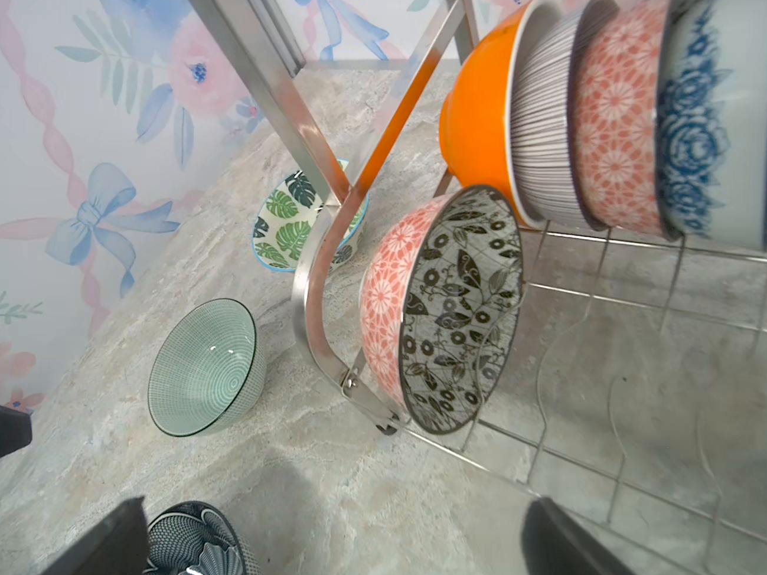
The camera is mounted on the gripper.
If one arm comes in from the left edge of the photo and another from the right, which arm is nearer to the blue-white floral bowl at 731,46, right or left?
right
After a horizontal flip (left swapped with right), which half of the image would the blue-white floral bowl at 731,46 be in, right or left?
left
